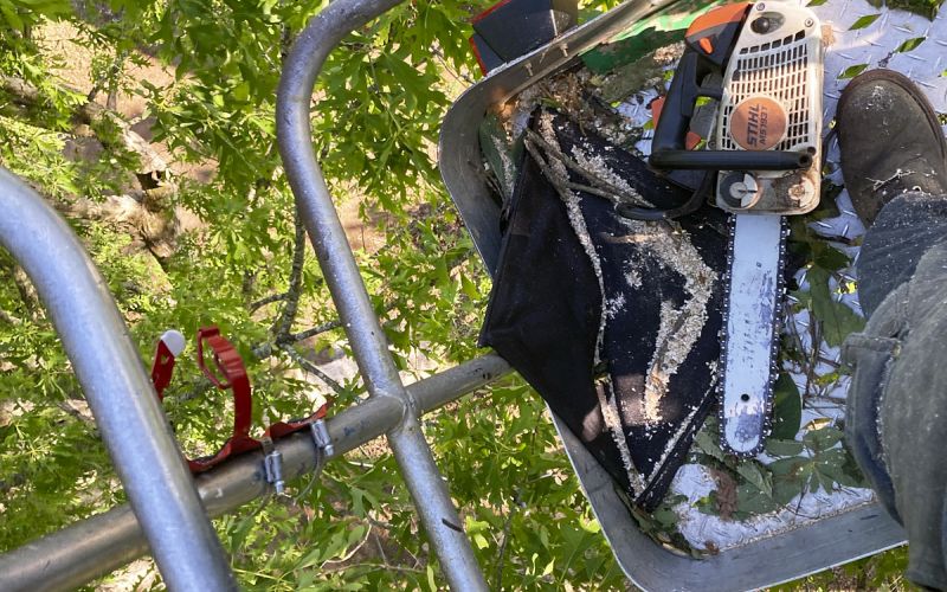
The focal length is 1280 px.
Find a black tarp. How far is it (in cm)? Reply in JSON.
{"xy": [610, 309], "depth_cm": 172.1}
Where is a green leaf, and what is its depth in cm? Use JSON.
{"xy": [831, 309], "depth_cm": 163.4}
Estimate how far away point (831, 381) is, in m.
1.631
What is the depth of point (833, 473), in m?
1.631
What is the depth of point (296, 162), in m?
1.482
